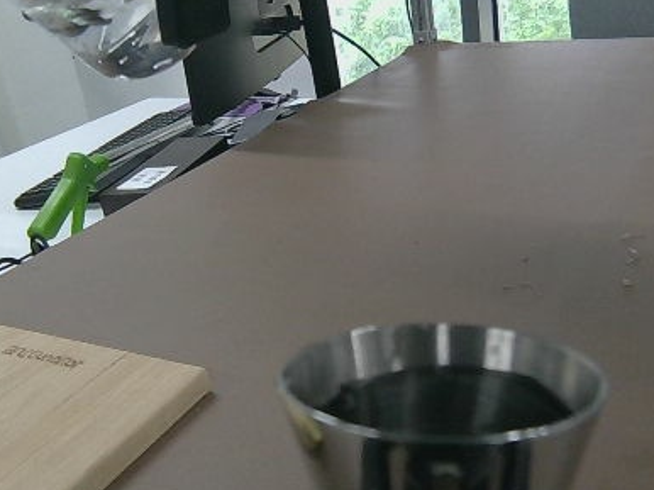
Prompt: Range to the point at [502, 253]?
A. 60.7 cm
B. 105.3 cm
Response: A. 60.7 cm

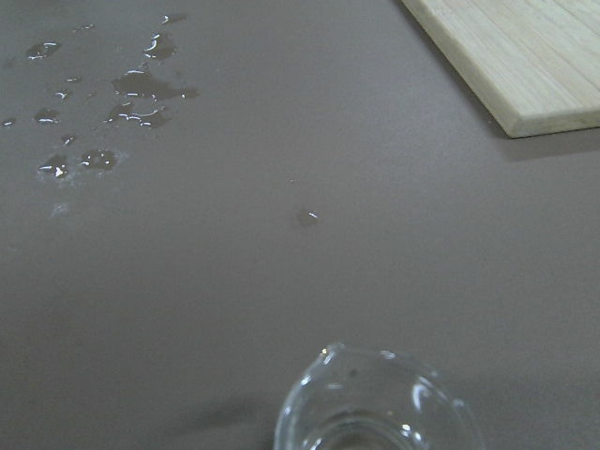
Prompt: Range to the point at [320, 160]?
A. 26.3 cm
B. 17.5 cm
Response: A. 26.3 cm

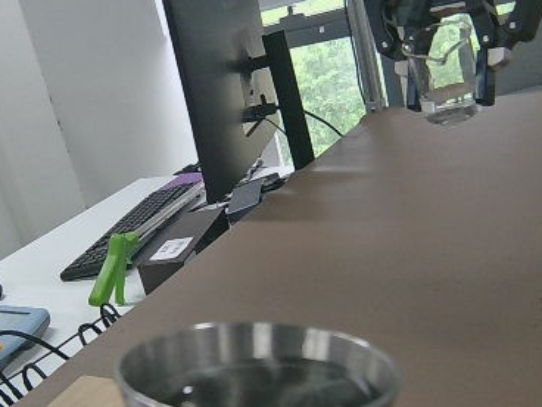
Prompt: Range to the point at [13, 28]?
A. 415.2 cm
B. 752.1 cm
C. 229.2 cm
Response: C. 229.2 cm

